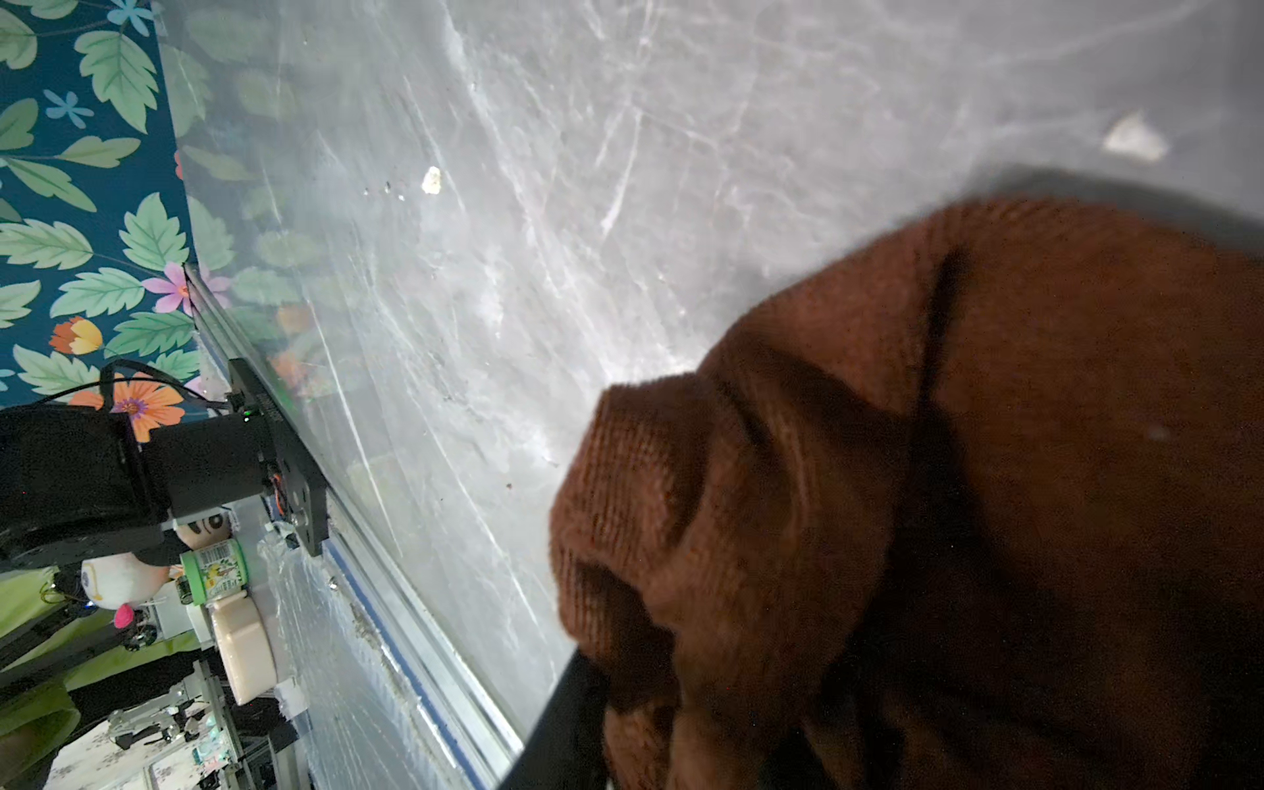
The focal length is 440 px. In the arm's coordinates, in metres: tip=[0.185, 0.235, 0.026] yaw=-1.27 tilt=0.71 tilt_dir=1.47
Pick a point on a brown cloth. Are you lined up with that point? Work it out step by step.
Brown cloth: at (957, 479)
Where the gripper would land if lowered straight down: (703, 587)
Offset right in the picture ≈ 0.048 m
Offset up in the picture ≈ 0.042 m
Picture right, in the arm's axes = (cos(yaw), sin(yaw)) = (cos(-1.27), sin(-1.27)) = (0.296, -0.955)
Picture up, in the arm's axes = (-sin(yaw), cos(yaw)) = (0.955, 0.296)
Move = offset right × picture right + offset up × picture up = 0.048 × (0.296, -0.955) + 0.042 × (0.955, 0.296) = (0.054, -0.033) m
New position = tip + move = (0.185, 0.235) + (0.054, -0.033) = (0.239, 0.202) m
Length of the move = √(0.054² + (-0.033)²) = 0.063 m
Lined up (within 0.02 m)? 0.063 ≥ 0.02, so no
